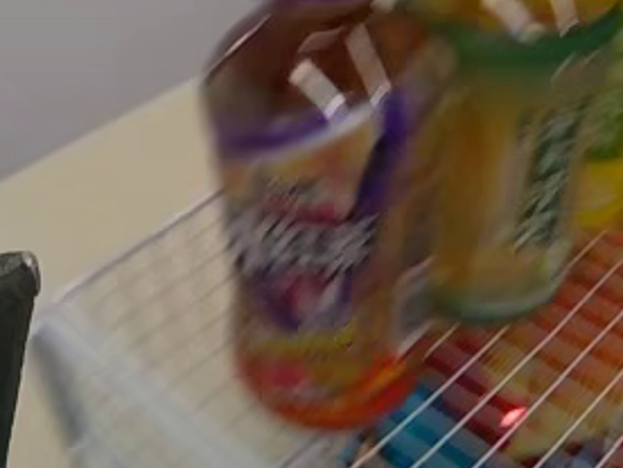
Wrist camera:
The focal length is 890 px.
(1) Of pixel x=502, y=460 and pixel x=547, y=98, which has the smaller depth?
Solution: pixel x=547, y=98
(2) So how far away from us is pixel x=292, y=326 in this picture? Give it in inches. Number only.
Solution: 9.3
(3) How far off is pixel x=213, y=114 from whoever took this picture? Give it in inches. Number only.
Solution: 8.3
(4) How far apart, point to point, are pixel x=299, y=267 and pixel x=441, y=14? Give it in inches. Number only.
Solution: 2.9
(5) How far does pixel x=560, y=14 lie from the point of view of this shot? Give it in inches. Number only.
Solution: 8.8
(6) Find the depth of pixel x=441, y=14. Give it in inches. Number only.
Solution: 9.0
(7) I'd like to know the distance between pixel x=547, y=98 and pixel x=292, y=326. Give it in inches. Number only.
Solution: 3.5
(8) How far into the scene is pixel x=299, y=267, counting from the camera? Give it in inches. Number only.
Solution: 8.7
